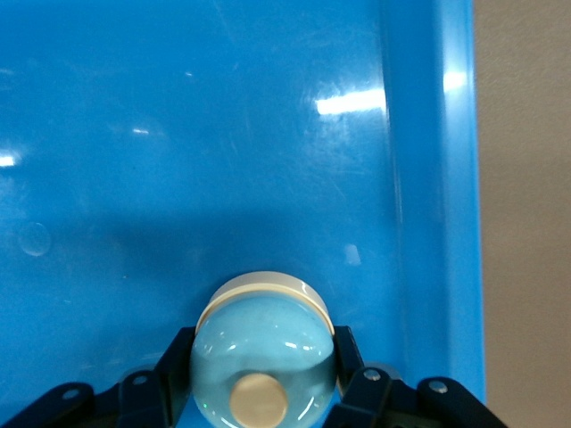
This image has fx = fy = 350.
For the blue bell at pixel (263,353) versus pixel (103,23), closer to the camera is the blue bell at pixel (263,353).
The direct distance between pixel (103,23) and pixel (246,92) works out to 69 mm.
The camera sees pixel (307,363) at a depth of 121 mm.
